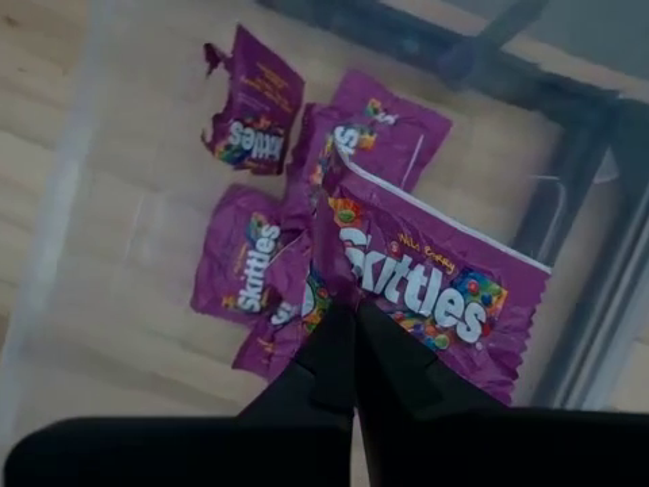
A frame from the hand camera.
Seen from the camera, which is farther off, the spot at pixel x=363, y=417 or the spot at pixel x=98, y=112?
the spot at pixel x=98, y=112
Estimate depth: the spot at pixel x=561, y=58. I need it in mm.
277 mm
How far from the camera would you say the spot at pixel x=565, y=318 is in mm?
299 mm
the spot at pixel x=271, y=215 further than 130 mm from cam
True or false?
true
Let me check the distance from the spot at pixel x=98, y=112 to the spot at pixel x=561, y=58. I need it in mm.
292 mm
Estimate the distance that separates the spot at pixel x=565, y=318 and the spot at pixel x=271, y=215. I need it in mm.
206 mm
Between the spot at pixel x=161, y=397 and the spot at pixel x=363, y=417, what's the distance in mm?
248 mm
